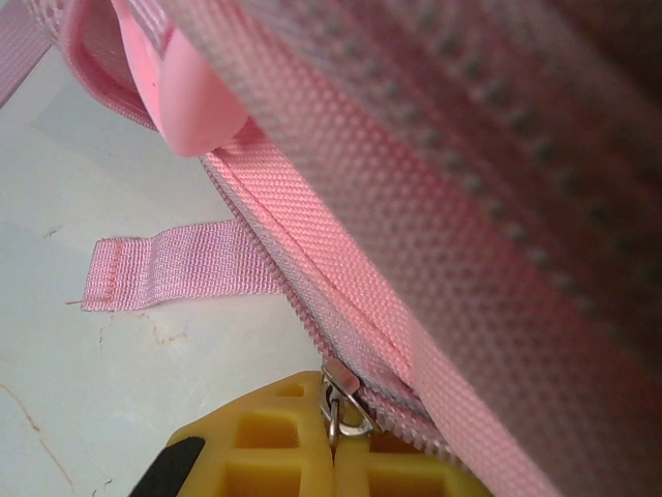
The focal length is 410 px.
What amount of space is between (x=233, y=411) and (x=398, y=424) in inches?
1.15

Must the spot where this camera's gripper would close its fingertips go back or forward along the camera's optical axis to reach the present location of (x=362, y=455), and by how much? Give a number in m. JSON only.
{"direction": "back", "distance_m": 0.034}

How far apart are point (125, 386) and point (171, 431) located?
23 millimetres

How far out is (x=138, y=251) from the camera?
14.1cm

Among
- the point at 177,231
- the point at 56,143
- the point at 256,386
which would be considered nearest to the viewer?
the point at 256,386

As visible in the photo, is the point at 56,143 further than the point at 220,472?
Yes

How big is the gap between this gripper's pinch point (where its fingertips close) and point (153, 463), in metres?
0.045

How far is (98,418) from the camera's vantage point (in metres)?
0.123

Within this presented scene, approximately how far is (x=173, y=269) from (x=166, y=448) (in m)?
0.079

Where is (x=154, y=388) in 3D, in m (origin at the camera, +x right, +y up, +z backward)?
(-0.051, -0.041, -0.119)

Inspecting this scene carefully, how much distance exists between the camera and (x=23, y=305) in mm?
155

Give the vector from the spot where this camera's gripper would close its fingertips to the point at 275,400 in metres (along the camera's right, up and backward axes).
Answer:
(-0.011, 0.005, 0.017)

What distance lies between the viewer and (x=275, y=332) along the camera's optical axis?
0.110 m

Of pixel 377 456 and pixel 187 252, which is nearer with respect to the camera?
pixel 377 456

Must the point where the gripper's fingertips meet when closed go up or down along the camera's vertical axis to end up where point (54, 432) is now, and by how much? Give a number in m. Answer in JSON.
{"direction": "down", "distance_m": 0.025}

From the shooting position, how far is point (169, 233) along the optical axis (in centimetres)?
13.9

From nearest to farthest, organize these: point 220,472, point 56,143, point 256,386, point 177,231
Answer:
point 220,472 → point 256,386 → point 177,231 → point 56,143

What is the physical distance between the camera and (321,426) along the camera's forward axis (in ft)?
0.223

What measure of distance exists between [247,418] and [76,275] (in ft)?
0.374

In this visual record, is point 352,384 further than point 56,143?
No

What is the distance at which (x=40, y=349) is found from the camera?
14.3cm

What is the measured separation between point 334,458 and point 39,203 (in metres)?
0.178

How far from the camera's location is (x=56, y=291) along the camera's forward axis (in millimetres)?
151

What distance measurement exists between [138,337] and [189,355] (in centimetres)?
2.2

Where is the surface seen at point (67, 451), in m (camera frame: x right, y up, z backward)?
(-0.080, -0.062, -0.123)

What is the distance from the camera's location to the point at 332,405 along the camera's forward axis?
74mm

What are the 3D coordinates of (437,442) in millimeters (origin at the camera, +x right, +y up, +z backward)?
(16, -29, -61)
